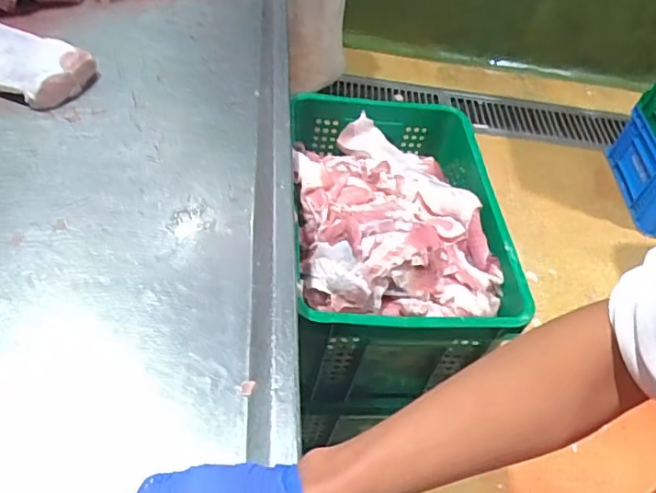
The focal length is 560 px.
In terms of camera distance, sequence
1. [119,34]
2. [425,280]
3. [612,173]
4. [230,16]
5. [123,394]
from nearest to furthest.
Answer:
[123,394] → [425,280] → [119,34] → [230,16] → [612,173]

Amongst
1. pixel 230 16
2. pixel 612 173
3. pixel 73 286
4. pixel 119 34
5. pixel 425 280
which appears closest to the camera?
pixel 73 286

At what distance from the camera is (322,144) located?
1.18 metres

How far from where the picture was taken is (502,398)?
1.250 feet

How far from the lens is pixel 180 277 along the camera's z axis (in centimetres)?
67.4

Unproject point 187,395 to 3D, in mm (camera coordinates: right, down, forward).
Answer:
(-145, 155, 584)

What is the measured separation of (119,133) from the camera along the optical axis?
85.7 cm

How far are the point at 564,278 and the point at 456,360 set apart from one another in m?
1.22

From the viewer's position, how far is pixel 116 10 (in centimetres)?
110.6

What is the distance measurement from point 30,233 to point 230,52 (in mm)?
504

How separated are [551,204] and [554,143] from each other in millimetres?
465

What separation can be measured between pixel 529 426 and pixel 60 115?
2.615 feet

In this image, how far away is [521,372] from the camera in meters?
0.38

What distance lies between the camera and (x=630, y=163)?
2340mm

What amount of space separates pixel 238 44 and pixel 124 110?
0.27 m

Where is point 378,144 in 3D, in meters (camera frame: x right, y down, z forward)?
(0.104, -0.208, 1.153)

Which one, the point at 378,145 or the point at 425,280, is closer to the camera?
the point at 425,280

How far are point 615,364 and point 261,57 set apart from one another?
2.703ft

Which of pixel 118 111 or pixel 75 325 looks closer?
pixel 75 325

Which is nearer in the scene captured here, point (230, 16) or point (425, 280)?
point (425, 280)

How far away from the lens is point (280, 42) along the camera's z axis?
3.374 feet

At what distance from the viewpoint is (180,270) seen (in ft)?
2.23

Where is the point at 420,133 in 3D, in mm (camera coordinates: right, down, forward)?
(192, -234, 1173)
